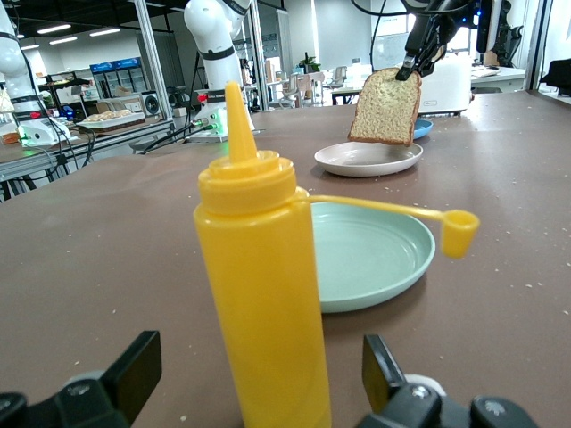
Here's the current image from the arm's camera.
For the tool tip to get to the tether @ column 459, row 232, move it 6 cm to the right, 6 cm up and 6 cm back.
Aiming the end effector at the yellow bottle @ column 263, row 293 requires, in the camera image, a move up.
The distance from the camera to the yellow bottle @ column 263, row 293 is 13 cm.
